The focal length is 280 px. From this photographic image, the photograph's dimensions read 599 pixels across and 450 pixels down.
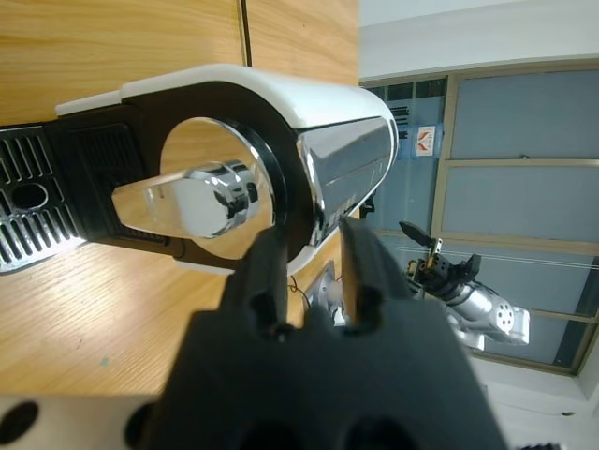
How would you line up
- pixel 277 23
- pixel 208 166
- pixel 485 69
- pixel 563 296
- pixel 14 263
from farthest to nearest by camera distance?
pixel 563 296, pixel 485 69, pixel 277 23, pixel 14 263, pixel 208 166

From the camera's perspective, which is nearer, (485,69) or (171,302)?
(171,302)

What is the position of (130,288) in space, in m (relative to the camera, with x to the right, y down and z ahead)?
(-0.168, 0.043, 0.267)

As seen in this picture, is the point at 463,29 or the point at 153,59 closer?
the point at 153,59

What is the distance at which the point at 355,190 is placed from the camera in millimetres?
162

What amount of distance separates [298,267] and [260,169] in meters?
0.054

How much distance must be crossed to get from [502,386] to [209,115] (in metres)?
3.460

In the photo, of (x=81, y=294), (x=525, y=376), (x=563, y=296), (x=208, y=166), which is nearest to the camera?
(x=208, y=166)

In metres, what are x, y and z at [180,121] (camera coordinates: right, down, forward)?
(-0.060, -0.058, 0.133)

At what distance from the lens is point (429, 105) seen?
2.098 meters

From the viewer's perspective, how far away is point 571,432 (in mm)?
2169

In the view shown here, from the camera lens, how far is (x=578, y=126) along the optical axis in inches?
72.39

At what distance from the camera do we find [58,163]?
0.600 ft

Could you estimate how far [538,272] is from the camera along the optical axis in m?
2.315

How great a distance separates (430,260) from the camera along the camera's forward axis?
1.614ft

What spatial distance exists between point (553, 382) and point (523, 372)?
24.2 cm

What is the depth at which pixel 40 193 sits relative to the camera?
0.176m

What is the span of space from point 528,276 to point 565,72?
1538 mm

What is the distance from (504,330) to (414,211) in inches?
82.16

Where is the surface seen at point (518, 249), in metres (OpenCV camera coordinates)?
(1.766, 0.056, 2.301)

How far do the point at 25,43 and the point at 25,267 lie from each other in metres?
0.149

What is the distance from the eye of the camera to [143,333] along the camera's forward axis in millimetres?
284

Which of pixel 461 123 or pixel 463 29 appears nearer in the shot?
pixel 463 29
